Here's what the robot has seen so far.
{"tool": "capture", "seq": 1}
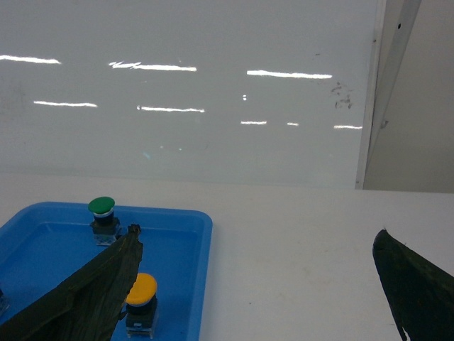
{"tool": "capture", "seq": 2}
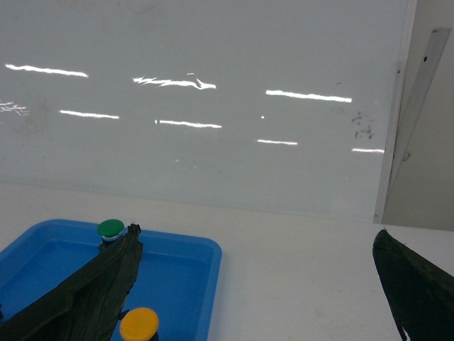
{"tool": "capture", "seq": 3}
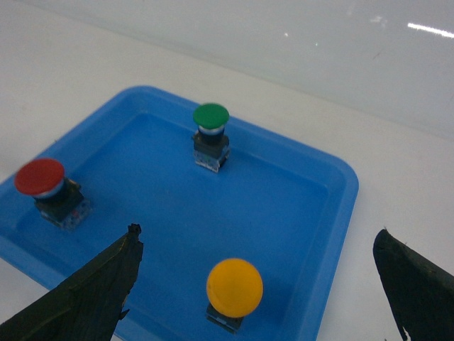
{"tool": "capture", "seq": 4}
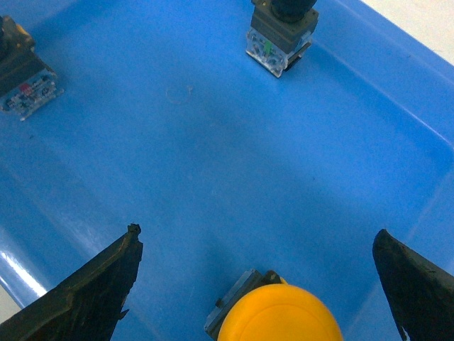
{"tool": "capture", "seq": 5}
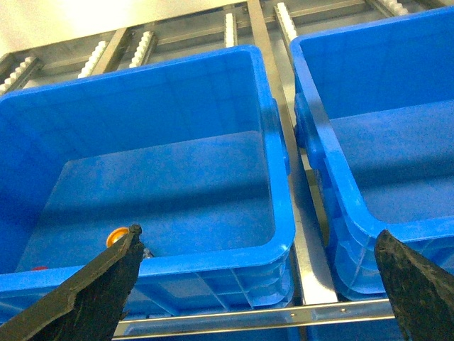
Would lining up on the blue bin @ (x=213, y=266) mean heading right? No
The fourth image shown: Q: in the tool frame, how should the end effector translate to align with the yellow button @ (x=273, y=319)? Right by 0.1 inches / down by 0.2 inches
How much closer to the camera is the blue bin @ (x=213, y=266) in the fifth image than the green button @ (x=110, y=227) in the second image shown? 8.3 inches
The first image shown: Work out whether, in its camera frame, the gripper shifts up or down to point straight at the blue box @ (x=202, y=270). Down
